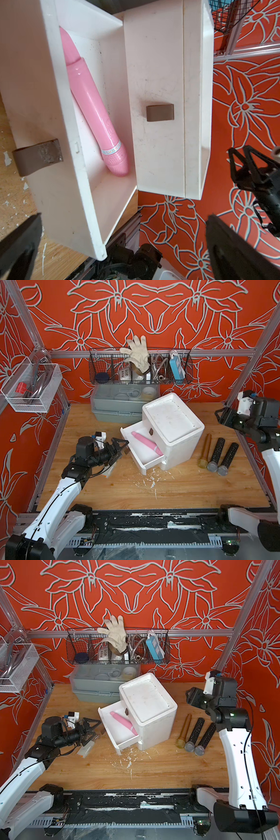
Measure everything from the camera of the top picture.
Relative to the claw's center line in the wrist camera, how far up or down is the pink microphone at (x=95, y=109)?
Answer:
7 millimetres up.
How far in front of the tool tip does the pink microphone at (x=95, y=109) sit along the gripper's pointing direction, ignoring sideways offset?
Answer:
About 157 millimetres.
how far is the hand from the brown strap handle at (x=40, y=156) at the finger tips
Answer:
About 84 millimetres.
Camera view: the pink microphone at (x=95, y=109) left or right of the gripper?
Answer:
Left.
